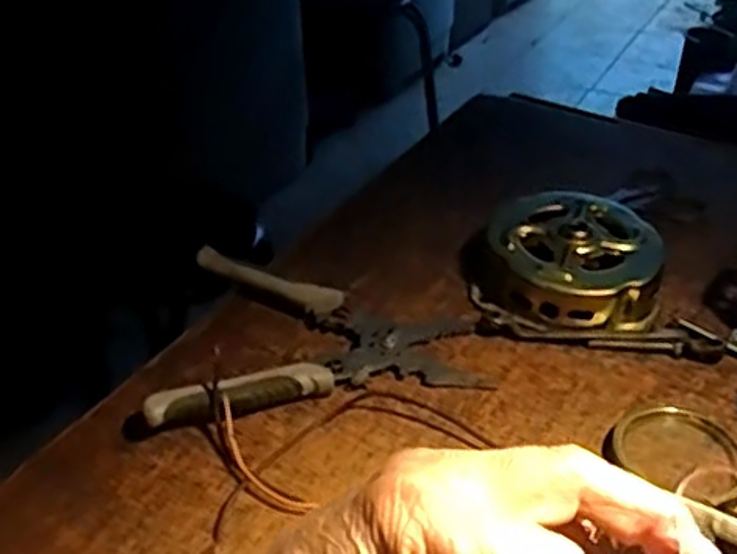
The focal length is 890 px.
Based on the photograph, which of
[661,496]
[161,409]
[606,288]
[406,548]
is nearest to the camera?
[406,548]

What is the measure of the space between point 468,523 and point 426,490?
0.047 ft

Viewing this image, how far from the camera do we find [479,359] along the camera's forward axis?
510 mm

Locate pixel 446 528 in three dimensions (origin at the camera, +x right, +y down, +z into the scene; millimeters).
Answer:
(21, 67, 235)

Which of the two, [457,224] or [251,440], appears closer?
[251,440]

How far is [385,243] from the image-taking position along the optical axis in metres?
0.602

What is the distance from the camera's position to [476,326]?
0.529 metres

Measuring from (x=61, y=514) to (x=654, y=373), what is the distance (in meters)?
0.325

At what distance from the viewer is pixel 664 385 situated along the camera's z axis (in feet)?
1.628

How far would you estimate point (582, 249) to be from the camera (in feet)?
1.794

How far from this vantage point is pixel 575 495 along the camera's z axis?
25.7 centimetres

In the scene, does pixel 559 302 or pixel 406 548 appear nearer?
pixel 406 548

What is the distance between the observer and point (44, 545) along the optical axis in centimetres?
40.7

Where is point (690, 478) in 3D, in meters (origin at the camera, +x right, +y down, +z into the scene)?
(0.162, 0.101, 0.440)

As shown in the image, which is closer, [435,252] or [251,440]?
[251,440]

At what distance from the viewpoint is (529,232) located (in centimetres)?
55.8

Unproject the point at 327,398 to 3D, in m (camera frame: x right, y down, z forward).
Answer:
(-0.022, 0.066, 0.483)

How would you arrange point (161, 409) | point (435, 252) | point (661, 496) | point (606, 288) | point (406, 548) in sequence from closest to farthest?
point (406, 548) → point (661, 496) → point (161, 409) → point (606, 288) → point (435, 252)

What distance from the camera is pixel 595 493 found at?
25.6 centimetres

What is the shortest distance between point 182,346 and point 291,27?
1863 millimetres

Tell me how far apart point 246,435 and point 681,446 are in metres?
0.226
